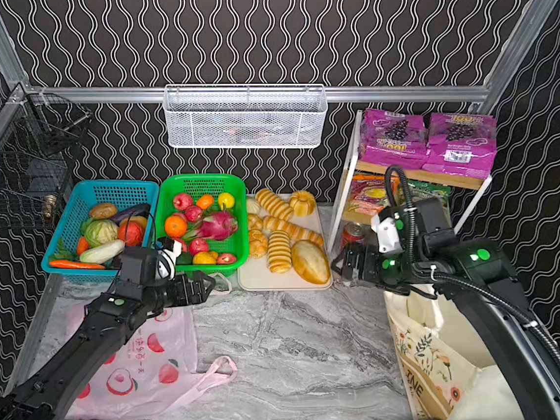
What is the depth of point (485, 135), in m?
0.801
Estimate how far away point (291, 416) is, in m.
0.823
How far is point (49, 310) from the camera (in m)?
1.004
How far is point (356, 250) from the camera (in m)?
0.642
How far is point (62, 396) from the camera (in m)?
0.454
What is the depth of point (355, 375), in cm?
87.6
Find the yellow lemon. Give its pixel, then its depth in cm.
(224, 200), 117.6 cm
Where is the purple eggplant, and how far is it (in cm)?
(142, 209), 116.0 cm
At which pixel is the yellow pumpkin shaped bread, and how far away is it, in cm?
(303, 203), 117.7 cm
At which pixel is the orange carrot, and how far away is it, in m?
(56, 264), 0.962 m
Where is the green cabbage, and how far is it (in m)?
(96, 233), 1.044 m
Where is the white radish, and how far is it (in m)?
(111, 249), 1.027 m
